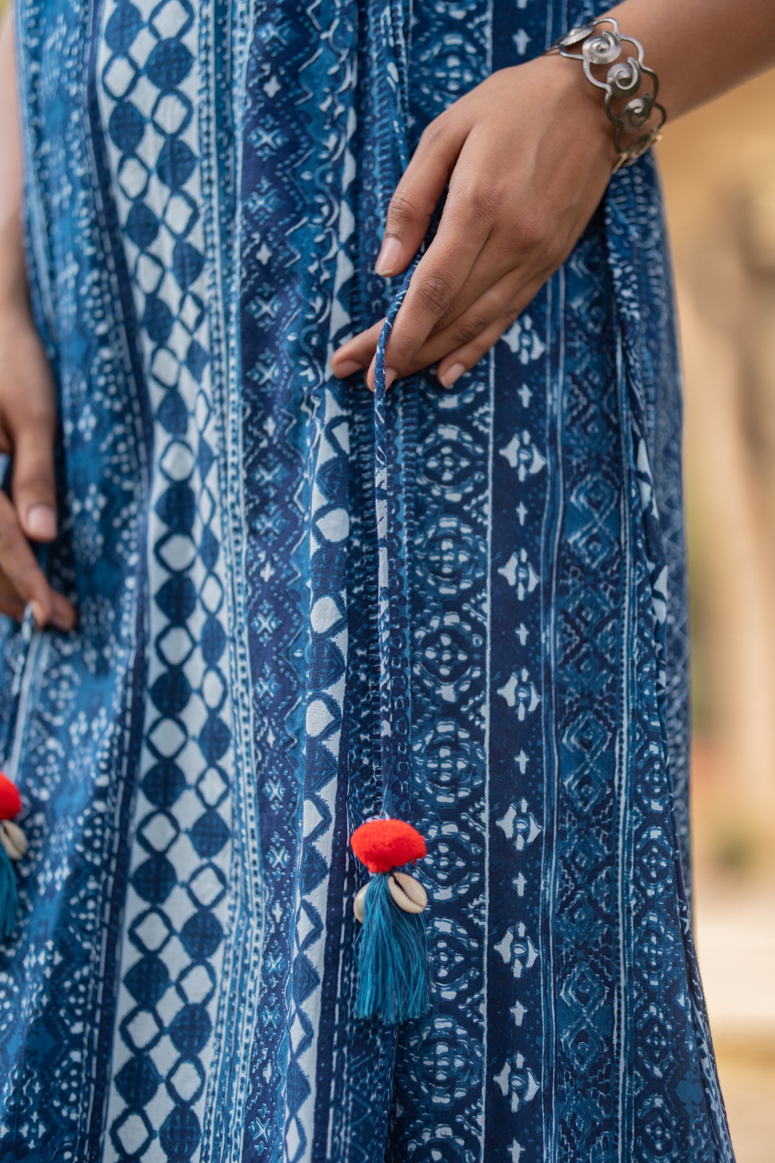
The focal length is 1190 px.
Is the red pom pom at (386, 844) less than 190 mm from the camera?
no

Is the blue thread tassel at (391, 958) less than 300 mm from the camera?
no

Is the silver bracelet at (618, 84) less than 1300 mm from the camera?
yes

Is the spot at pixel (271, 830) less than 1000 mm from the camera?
yes

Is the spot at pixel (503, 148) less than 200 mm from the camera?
no

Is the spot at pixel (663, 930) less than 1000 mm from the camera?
yes

